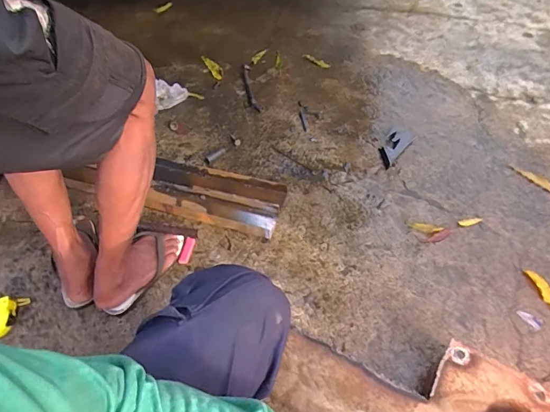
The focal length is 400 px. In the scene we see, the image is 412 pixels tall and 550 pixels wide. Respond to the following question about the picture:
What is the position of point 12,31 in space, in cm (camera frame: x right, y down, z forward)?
(-25.0, -16.6, 36.9)

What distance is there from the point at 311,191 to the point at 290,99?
47.0 centimetres

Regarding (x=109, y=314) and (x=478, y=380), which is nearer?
(x=478, y=380)

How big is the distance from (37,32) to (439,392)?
78.1cm

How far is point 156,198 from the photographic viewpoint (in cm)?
105.7

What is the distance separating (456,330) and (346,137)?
66.2cm

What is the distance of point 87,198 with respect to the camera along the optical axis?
1126mm

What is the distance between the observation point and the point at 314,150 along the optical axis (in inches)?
48.52

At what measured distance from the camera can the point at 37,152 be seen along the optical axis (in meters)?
0.517

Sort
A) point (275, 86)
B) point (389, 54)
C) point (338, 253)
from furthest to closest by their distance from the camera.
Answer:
point (389, 54) > point (275, 86) > point (338, 253)

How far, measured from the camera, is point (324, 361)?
742 mm

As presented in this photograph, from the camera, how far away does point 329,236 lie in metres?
1.002

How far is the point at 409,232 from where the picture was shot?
1.022 m

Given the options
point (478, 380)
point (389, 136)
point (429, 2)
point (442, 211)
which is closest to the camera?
point (478, 380)

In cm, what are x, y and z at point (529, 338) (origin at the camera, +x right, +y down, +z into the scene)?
(52.2, 27.3, 83.7)

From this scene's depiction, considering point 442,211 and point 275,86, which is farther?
point 275,86

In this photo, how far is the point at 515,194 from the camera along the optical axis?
3.704 feet

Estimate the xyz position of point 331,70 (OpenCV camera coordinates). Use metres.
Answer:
(0.225, -0.539, 1.578)

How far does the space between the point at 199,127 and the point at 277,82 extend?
16.27 inches

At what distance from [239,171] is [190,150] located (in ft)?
0.611

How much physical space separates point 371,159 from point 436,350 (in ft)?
1.911

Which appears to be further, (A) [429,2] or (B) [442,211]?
(A) [429,2]

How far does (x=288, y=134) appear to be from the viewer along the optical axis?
4.201ft
